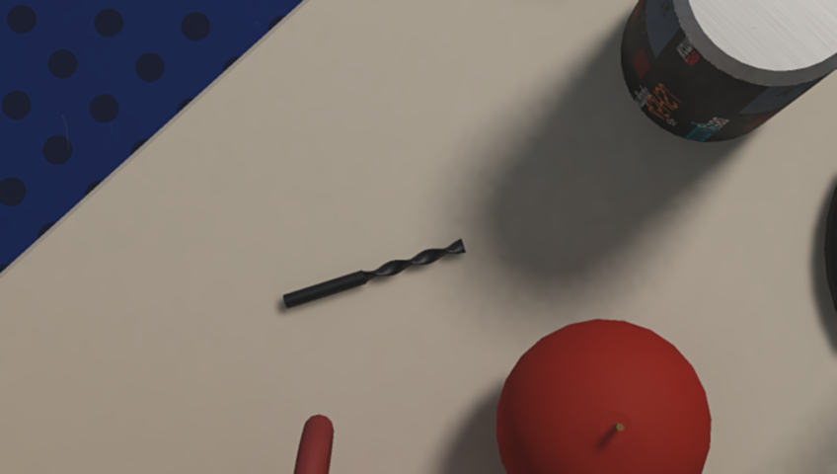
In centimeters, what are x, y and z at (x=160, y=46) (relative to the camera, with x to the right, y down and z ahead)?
(-22.2, -16.3, 151.5)

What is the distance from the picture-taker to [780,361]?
2.151 ft

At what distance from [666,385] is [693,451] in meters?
0.03

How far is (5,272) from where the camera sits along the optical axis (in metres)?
0.65

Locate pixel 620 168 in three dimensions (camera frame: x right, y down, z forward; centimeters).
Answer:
(7.6, -2.6, 66.2)

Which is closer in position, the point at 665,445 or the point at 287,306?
the point at 665,445

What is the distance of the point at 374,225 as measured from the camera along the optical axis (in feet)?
2.16

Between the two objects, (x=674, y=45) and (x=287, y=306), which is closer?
(x=674, y=45)

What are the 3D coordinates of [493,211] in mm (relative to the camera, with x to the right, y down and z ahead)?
(28, -9, 659)

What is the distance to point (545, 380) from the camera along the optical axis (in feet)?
1.95

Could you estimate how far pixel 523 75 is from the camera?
66.4cm

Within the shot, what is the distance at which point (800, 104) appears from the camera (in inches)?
26.20

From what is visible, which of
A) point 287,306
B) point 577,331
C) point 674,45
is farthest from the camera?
point 287,306

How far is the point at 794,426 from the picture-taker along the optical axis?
0.65 m

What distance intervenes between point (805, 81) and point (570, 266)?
5.56 inches

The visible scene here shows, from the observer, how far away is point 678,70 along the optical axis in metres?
0.58

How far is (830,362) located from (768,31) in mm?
164

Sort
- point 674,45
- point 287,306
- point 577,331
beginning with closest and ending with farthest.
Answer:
point 674,45 → point 577,331 → point 287,306

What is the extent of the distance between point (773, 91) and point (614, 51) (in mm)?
120

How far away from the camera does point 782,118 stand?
665 mm

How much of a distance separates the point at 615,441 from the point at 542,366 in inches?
1.43

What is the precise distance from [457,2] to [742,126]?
0.12 meters
